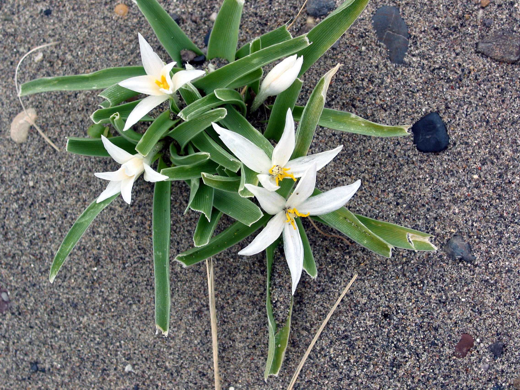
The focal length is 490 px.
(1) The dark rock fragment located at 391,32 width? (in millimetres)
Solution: 11 millimeters
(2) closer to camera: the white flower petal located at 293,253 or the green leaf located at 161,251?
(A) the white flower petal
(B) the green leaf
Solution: A
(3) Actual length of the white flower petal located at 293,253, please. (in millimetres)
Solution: 20 millimeters
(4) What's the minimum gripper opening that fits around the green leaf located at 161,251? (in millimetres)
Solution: 5 millimeters
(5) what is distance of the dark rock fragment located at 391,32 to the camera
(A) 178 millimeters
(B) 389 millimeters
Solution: A
